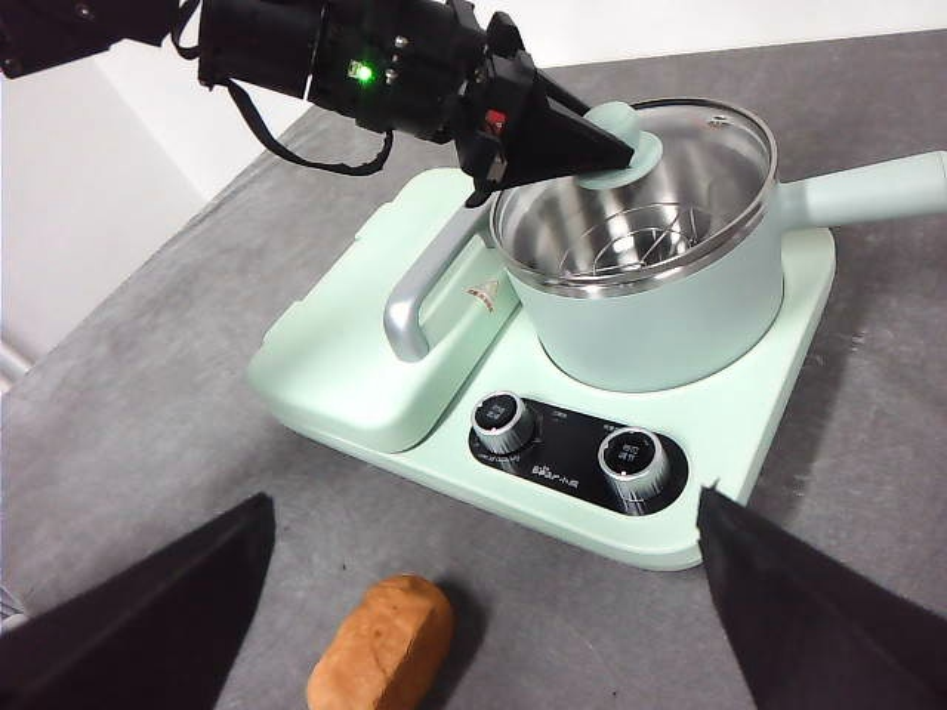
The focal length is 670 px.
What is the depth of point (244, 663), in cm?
43.1
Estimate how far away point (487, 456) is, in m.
0.39
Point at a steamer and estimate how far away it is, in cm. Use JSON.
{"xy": [653, 318], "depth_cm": 34.1}
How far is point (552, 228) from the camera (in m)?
0.42
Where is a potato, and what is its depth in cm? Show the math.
Position in the image: (382, 645)
Edge pixels: (340, 627), (430, 684)
Apparent span = sqrt((430 - 340)**2 + (684 - 627)**2) = 107 px
True span ~ 5.7 cm
Depth = focal length * true span / apparent span = 670 * 5.7 / 107 = 35.7 cm
